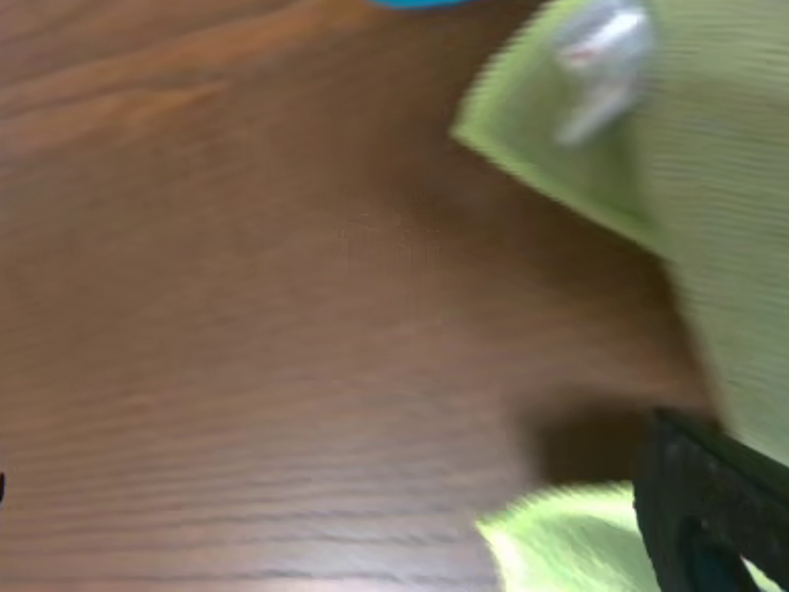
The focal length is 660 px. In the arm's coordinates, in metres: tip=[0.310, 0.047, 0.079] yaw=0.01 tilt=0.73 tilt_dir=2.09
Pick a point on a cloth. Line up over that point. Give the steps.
Cloth: at (773, 171)
Spot straight below the gripper: (442, 415)
Offset right in the picture ≈ 0.076 m
Offset up in the picture ≈ 0.052 m
Picture right, in the arm's axes = (cos(yaw), sin(yaw)) = (cos(0.01), sin(0.01)) = (1.000, 0.010)
Picture up, in the arm's axes = (-sin(yaw), cos(yaw)) = (-0.010, 1.000)
Move = offset right × picture right + offset up × picture up = 0.076 × (1.000, 0.010) + 0.052 × (-0.010, 1.000) = (0.075, 0.053) m
New position = tip + move = (0.310, 0.047) + (0.075, 0.053) = (0.385, 0.100) m
Distance to move = √(0.075² + 0.053²) = 0.092 m
Lined up to begin with (within 0.02 m)? 0.092 ≥ 0.02, so no
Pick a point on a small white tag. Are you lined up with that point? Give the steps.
Small white tag: at (607, 35)
Spot straight below the gripper: (442, 415)
Offset right in the picture ≈ 0.047 m
Offset up in the picture ≈ 0.088 m
Picture right, in the arm's axes = (cos(yaw), sin(yaw)) = (cos(0.01), sin(0.01)) = (1.000, 0.010)
Picture up, in the arm's axes = (-sin(yaw), cos(yaw)) = (-0.010, 1.000)
Move = offset right × picture right + offset up × picture up = 0.047 × (1.000, 0.010) + 0.088 × (-0.010, 1.000) = (0.046, 0.088) m
New position = tip + move = (0.310, 0.047) + (0.046, 0.088) = (0.356, 0.135) m
Distance to move = √(0.046² + 0.088²) = 0.099 m
Lined up (within 0.02 m)? 0.099 ≥ 0.02, so no
